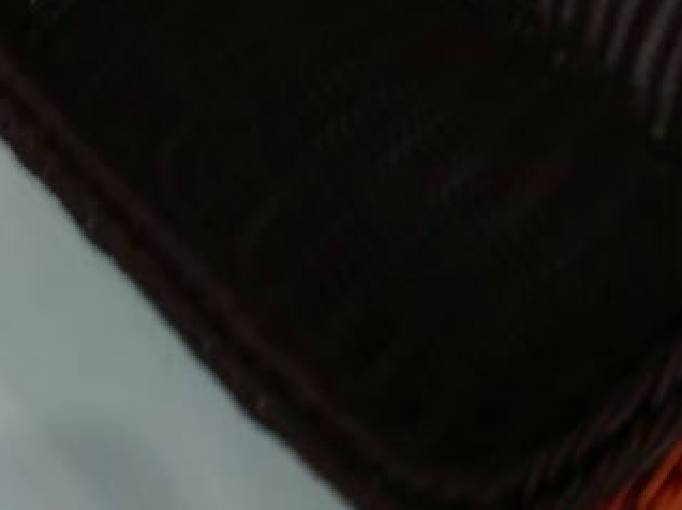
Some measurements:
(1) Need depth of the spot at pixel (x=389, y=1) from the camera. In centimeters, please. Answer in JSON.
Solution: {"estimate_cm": 47.8}
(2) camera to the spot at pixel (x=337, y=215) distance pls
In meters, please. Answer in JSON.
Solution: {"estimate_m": 0.433}
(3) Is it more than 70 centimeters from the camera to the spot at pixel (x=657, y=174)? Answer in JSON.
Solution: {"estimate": false}
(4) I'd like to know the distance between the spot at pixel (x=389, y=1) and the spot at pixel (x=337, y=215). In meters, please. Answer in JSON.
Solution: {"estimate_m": 0.094}
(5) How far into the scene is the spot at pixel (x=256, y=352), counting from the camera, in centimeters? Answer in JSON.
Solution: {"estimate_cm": 31.2}
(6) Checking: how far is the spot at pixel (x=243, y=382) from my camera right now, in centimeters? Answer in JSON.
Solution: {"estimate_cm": 30.9}
